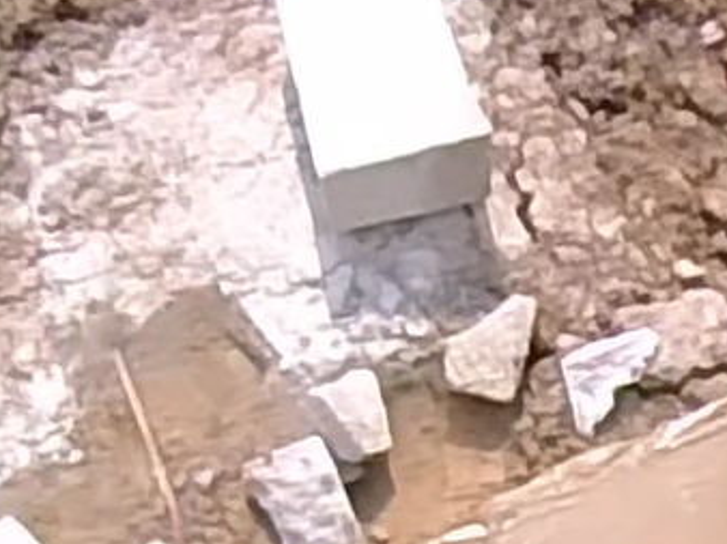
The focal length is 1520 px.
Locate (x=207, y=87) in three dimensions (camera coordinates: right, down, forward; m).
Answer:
(-0.116, -0.139, 1.143)

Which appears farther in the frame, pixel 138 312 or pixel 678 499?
pixel 138 312

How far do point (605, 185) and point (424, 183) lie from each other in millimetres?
138

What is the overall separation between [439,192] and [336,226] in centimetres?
7.5

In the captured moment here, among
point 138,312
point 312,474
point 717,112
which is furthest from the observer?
point 717,112

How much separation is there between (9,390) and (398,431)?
25.9cm

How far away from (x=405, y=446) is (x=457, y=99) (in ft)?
0.759

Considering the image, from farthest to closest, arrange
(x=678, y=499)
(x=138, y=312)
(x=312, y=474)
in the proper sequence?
(x=138, y=312) > (x=312, y=474) > (x=678, y=499)

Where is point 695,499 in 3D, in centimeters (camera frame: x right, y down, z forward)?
(11.4, 7.8, 51.6)

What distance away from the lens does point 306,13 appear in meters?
1.039

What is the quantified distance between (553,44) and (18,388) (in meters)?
0.470

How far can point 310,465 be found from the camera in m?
0.960

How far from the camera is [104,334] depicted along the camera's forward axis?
1.051 meters

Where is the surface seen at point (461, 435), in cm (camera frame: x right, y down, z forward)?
(6.6, 11.0, 102.6)

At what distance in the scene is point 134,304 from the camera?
105.5 cm

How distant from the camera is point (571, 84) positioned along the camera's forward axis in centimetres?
113.5

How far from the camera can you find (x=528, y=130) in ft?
3.536

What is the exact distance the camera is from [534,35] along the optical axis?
1.144 m

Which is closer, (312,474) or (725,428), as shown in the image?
(725,428)

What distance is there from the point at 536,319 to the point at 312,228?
16.5cm

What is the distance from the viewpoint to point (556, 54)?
3.788 ft

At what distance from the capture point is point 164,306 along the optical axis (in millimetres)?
1057
